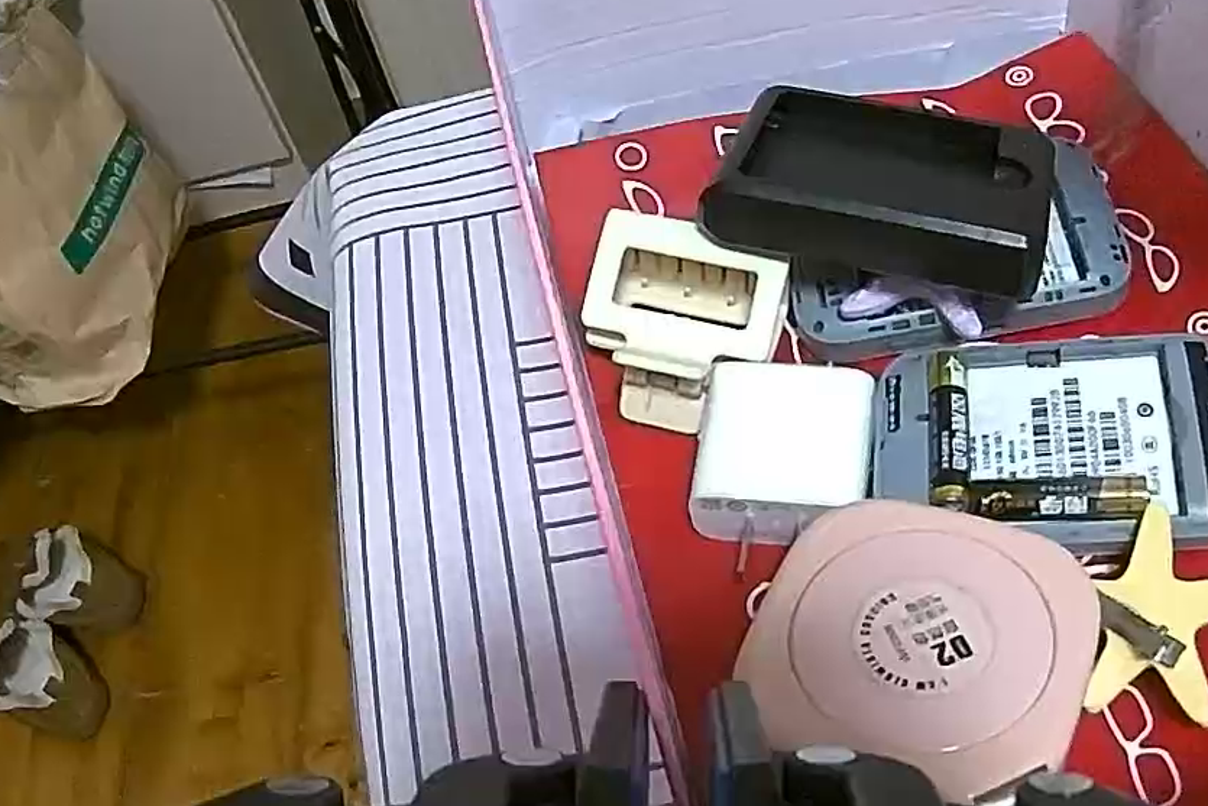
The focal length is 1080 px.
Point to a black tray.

(x=877, y=190)

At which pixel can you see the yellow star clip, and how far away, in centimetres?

(x=1175, y=625), 22 cm

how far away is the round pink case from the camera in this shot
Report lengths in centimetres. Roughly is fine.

It's about 22 cm away.

